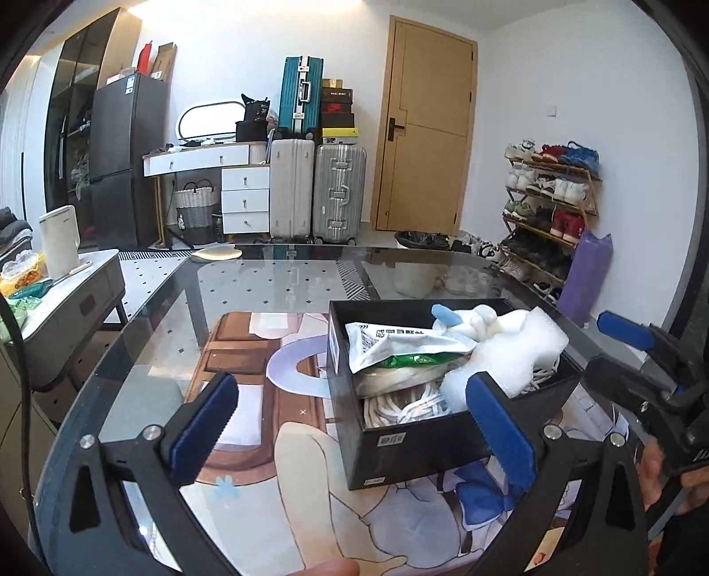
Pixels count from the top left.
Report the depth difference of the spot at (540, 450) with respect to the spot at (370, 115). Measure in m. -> Approx. -1.92m
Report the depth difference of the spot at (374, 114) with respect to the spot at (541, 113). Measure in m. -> Approx. 0.67m
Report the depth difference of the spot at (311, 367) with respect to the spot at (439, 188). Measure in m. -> Approx. -2.16m
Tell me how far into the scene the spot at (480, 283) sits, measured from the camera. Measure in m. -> Approx. 0.49m
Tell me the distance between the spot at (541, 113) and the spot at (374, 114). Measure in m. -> Approx. 1.39m
